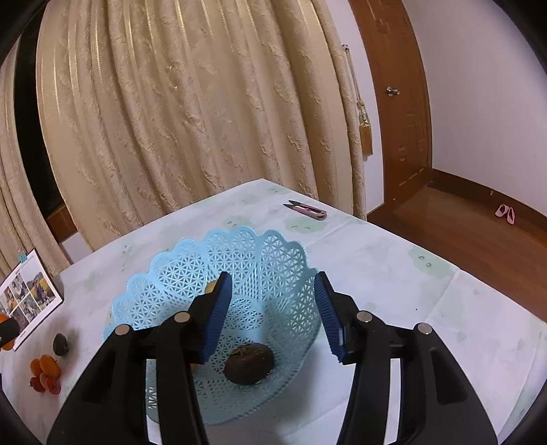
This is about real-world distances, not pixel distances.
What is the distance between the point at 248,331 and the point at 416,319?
15.8cm

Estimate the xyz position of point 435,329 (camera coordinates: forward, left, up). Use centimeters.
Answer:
(12.2, -14.2, -9.0)

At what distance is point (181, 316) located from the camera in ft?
0.242

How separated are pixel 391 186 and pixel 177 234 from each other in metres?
1.505

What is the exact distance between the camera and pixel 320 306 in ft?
0.335

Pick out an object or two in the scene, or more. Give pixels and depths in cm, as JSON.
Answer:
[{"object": "dark fruit", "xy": [249, 363], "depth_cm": 12.5}, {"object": "basket", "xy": [164, 274], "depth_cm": 22.8}]

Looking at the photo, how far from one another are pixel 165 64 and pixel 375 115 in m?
1.157

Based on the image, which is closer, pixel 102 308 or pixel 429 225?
pixel 102 308

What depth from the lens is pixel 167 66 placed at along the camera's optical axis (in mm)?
453

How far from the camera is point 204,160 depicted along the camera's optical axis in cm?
60.9

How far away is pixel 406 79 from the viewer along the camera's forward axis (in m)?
1.109

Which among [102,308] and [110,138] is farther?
[110,138]

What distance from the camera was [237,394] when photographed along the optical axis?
4.45 inches

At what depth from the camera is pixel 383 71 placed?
973 mm

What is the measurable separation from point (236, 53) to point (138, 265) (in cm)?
69.2

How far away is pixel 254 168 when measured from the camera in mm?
784

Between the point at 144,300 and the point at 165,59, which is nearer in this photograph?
the point at 144,300

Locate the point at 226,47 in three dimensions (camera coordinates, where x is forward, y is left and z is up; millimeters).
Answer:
(524, 154, 618)
